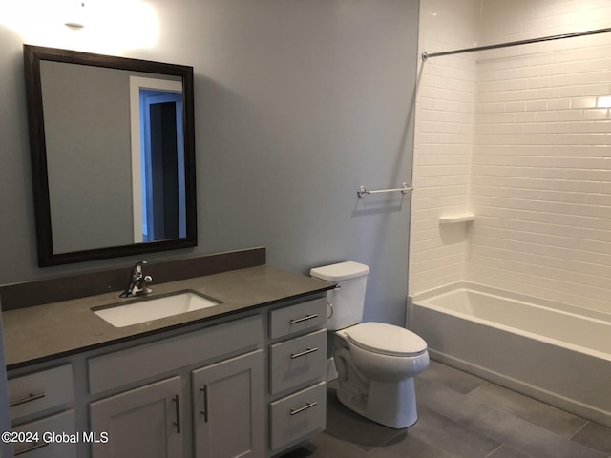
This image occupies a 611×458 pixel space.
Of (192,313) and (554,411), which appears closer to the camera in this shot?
(192,313)

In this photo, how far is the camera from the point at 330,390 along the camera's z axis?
9.98 ft

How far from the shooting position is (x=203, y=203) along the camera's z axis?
240 centimetres

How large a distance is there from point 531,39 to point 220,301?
2.68 meters

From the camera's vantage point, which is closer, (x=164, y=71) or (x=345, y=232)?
(x=164, y=71)

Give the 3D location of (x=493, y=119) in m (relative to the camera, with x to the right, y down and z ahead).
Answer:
(1.40, -0.82, 3.76)

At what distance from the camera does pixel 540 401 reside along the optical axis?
292 cm

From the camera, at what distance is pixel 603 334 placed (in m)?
3.21

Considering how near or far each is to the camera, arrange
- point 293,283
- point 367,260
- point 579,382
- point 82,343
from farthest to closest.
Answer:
point 367,260 > point 579,382 > point 293,283 > point 82,343

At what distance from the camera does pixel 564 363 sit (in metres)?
2.81

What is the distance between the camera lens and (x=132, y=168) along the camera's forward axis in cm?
216

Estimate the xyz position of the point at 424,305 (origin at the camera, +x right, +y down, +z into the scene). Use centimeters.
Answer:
(83, 54, 354)

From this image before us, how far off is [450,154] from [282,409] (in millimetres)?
2360

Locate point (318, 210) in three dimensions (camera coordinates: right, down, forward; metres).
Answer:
(0.07, -0.11, 2.92)

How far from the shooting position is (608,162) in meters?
3.21

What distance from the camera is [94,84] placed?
201cm

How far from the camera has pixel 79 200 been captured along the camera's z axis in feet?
6.64

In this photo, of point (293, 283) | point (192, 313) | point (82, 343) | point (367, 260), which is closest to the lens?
point (82, 343)

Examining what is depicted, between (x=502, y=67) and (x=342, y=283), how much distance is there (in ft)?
6.86

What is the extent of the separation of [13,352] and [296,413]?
3.87ft

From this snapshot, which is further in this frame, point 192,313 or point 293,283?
point 293,283

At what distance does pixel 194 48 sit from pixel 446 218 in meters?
2.25

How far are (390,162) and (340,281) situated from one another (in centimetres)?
95
